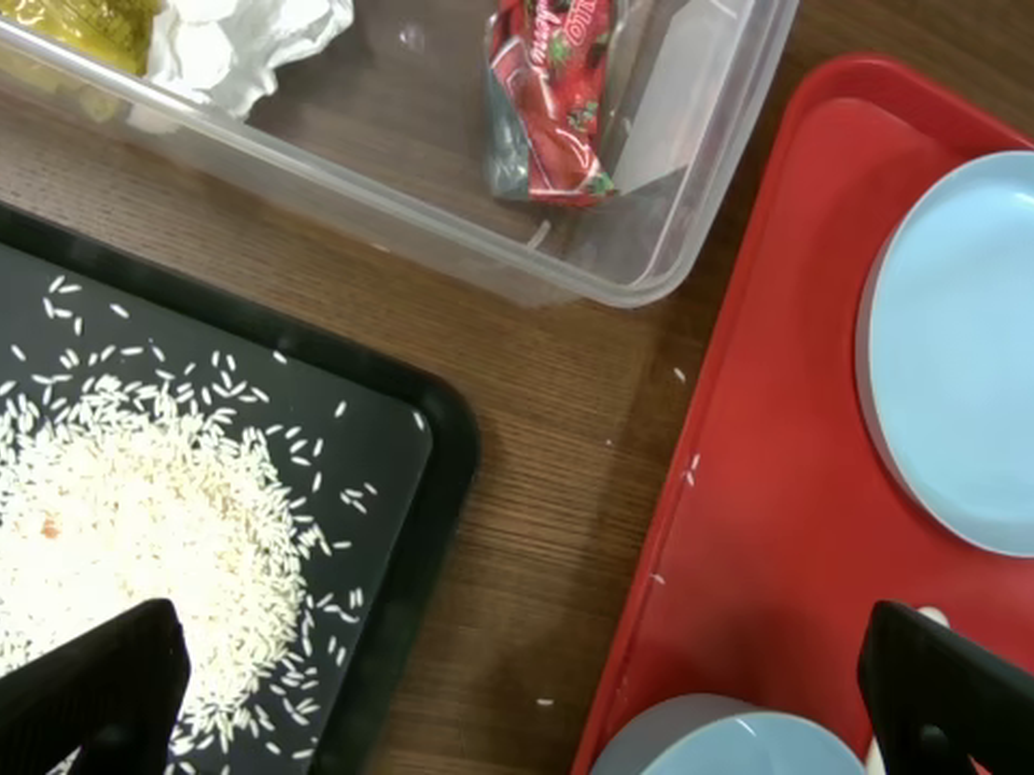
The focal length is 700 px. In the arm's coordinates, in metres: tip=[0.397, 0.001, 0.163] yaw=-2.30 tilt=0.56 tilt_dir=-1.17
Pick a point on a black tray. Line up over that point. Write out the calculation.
Black tray: pixel (380, 399)
Spot straight below the gripper: (407, 498)
Offset right in the picture ≈ -0.011 m
Offset up in the picture ≈ 0.036 m
Picture right, in the arm's axes = (cos(yaw), sin(yaw)) = (cos(-2.30), sin(-2.30)) = (-0.666, -0.746)
Picture up, in the arm's axes = (-sin(yaw), cos(yaw)) = (0.746, -0.666)
Move = offset right × picture right + offset up × picture up = -0.011 × (-0.666, -0.746) + 0.036 × (0.746, -0.666) = (0.034, -0.016) m
Goal = tip + move = (0.397, 0.001) + (0.034, -0.016) = (0.431, -0.015) m
Length of the move = √(0.034² + (-0.016)²) = 0.038 m
Lined up before the move (within 0.02 m)? 0.038 ≥ 0.02, so no
